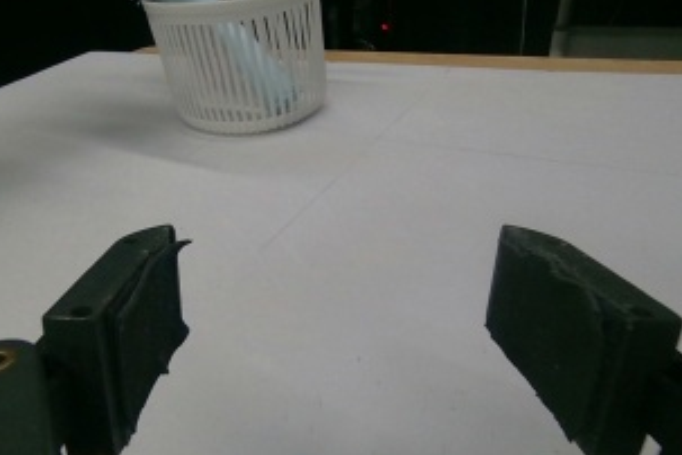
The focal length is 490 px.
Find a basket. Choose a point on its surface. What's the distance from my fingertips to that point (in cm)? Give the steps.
Where the fingertips would meet: at (334, 273), depth ≈ 11.2 cm
Basket: at (239, 43), depth ≈ 31.6 cm
Forward = object depth − fingertip depth = 31.6 − 11.2 = 20.4 cm
Right of the fingertips ≈ -4.5 cm
Down from the fingertips ≈ -13.7 cm
Distance = √(forward² + right² + down²) = √(20.4² + (-4.5)² + (-13.7)²) = 25.0 cm
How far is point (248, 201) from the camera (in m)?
0.285
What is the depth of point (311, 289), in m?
0.217
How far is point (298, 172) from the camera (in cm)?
30.5
